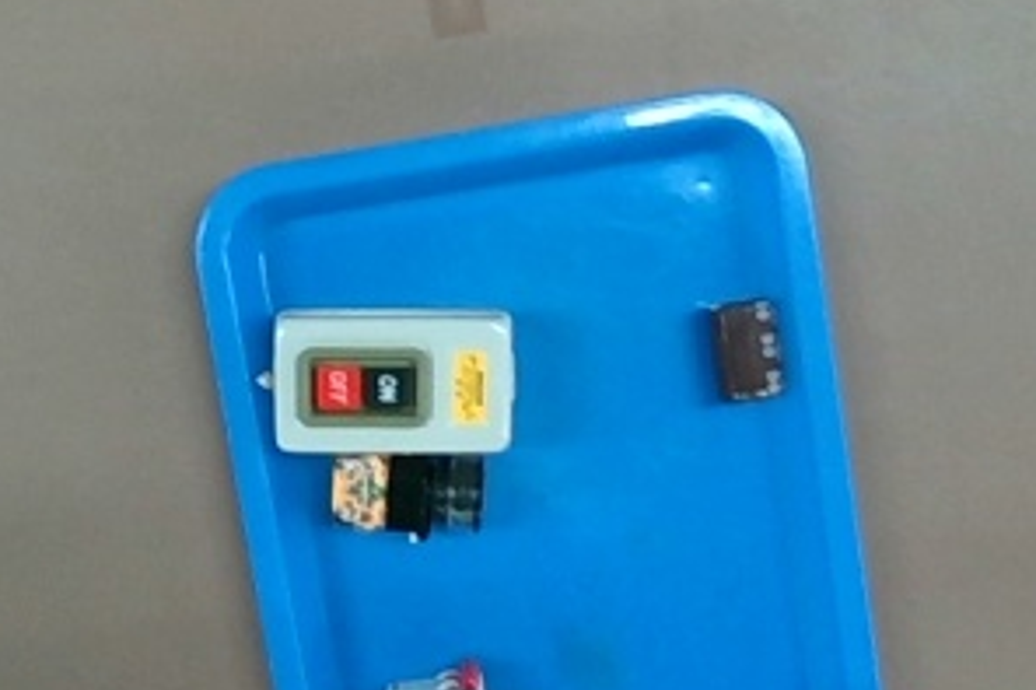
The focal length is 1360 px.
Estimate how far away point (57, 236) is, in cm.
60.9
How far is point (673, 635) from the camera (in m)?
0.625
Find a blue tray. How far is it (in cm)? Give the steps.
Location: (652, 597)
Opposite edges: (251, 547), (845, 448)
Size in pixels = √((845 - 251)² + (547 - 448)²) = 602 px
Real size ≈ 26.2 cm
Distance = focal length × real size / size in pixels = 1360 × 26.2 / 602 = 59.2 cm
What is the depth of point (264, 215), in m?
0.587
